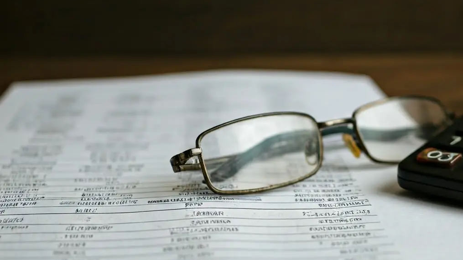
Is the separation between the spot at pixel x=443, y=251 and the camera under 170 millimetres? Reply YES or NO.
NO
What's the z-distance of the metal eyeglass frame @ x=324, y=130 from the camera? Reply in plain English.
The metal eyeglass frame @ x=324, y=130 sits about 412 millimetres away.
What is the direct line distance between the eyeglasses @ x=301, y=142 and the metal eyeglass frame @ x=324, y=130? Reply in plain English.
Around 13 millimetres, point to point.
